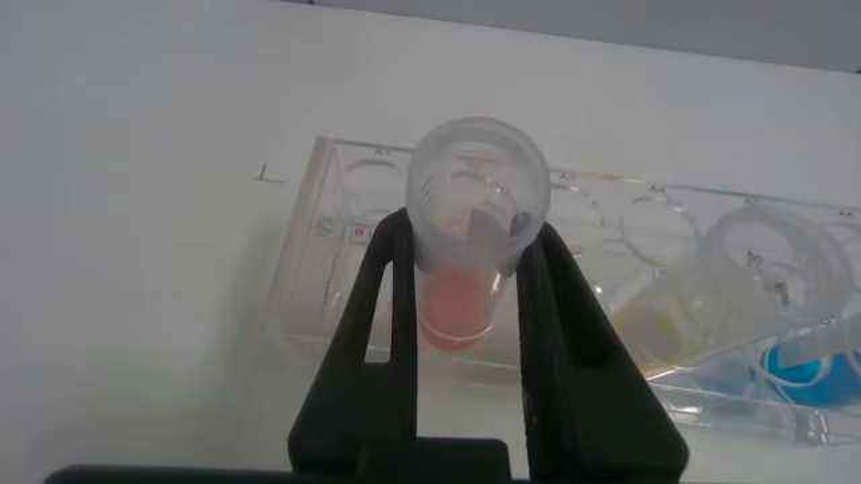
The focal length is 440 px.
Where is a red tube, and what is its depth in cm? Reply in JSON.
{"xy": [474, 221], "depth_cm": 12.2}
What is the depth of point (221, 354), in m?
0.209
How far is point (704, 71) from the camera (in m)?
0.307
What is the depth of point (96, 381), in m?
0.202
